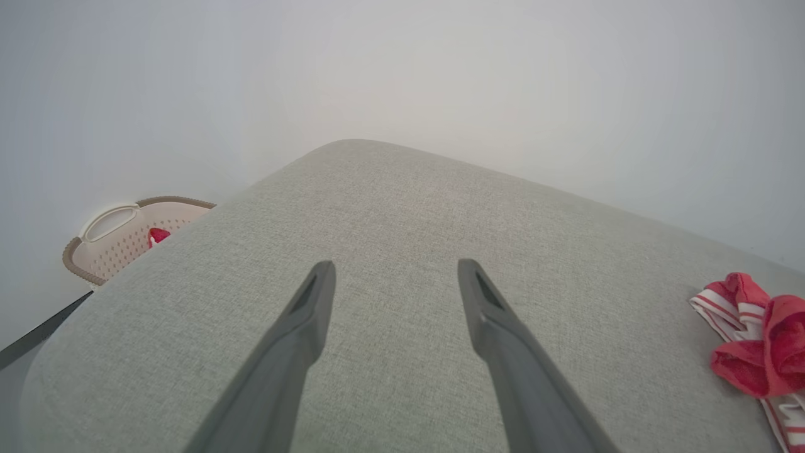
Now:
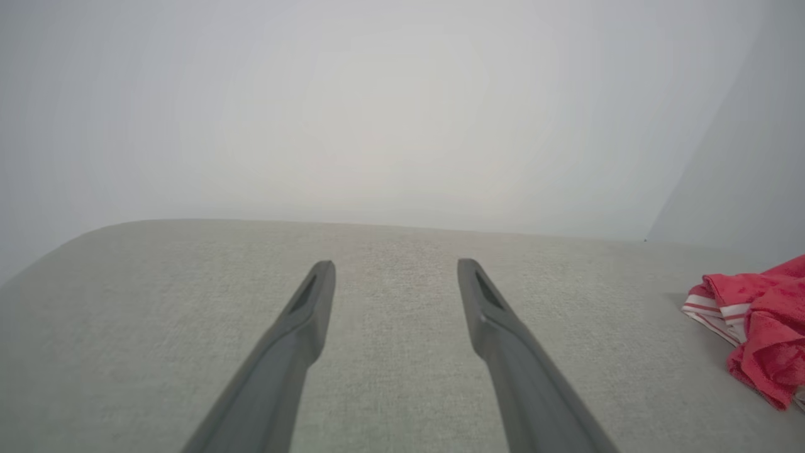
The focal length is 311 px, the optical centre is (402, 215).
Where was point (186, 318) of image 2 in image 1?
[425, 193]
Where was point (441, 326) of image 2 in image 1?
[606, 247]
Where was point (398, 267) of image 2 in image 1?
[569, 205]
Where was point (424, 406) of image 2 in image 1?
[593, 281]
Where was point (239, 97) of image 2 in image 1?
[455, 54]
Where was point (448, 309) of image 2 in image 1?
[612, 239]
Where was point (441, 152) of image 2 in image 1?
[615, 129]
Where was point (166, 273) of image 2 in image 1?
[404, 167]
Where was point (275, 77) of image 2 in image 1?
[488, 40]
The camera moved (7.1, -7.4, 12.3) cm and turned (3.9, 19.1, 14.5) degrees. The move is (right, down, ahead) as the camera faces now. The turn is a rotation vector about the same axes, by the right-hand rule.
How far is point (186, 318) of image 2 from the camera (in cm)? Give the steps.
Match in image 1: (425, 193)
Lens distortion: small
Without the rotation = (425, 193) rotated by (-3.9, -19.1, -14.5) degrees = (317, 222)
Parallax in x = 317 - 186 = 131 px
Pixels from centre = 317 - 402 = -85 px
Depth = (focal length * move right - pixels from centre * move ahead) / parallax = (311 * 7.1 - (-85) * 12.3) / 131 = (2208.1 - (-1045.5)) / 131 = 3253.6 / 131 = 24.8 cm
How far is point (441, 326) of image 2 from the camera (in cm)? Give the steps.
Match in image 1: (606, 247)
Lens distortion: small
Without the rotation = (606, 247) rotated by (-3.9, -19.1, -14.5) degrees = (485, 229)
Parallax in y = 229 - 326 = -97 px
Pixels from centre = 229 - 215 = 14 px
Depth = (focal length * move down - pixels from centre * move ahead) / parallax = (311 * (-7.4) - 14 * 12.3) / (-97) = (-2301.4 - 172.2) / (-97) = -2473.6 / (-97) = 25.5 cm
